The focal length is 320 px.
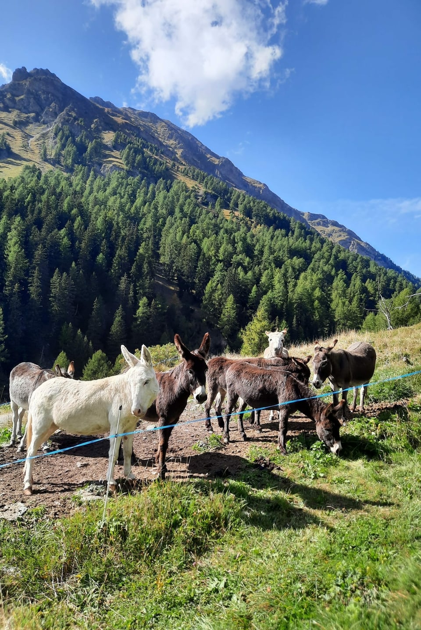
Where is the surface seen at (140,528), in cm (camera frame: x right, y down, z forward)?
(-88, 270, 401)

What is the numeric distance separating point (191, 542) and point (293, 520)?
4.77 feet

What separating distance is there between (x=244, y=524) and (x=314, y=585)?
1300 mm

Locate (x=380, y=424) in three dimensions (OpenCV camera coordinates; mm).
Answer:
(3638, 2338, 6777)

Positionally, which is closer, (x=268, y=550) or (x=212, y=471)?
(x=268, y=550)

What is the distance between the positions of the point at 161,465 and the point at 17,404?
17.5ft

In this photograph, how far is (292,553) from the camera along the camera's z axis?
12.3 ft

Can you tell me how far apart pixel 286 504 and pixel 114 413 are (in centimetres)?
301

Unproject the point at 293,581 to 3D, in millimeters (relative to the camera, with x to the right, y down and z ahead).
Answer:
(858, 2757, 3268)

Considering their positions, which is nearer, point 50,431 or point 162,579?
point 162,579

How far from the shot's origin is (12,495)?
5180 millimetres

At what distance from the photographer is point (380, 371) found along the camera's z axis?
11086 millimetres

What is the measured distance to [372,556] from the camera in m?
3.48

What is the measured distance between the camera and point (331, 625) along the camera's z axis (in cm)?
254

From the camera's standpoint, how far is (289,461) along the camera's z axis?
240 inches

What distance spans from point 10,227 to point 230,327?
188 feet

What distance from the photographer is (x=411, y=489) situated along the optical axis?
495cm

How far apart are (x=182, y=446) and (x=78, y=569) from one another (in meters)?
3.86

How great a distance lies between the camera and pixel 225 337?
7956 cm

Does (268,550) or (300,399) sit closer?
(268,550)

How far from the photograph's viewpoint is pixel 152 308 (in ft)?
247

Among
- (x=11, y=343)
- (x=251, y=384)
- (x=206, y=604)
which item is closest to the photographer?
(x=206, y=604)

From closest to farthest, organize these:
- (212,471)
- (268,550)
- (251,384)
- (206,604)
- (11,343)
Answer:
1. (206,604)
2. (268,550)
3. (212,471)
4. (251,384)
5. (11,343)
